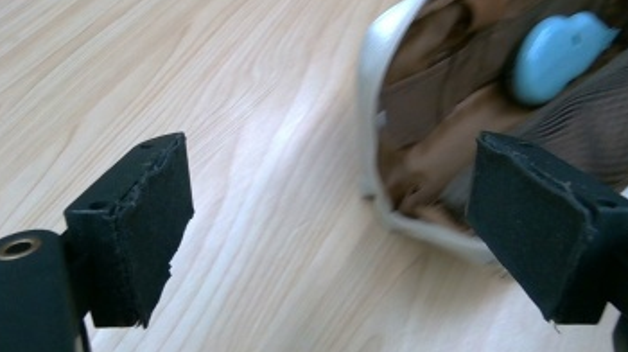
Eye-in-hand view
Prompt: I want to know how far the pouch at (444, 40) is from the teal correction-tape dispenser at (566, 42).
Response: Around 10.2 centimetres.

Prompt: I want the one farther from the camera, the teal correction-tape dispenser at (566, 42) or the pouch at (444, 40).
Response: The teal correction-tape dispenser.

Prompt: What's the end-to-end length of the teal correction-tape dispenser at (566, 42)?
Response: Around 7.1 centimetres.

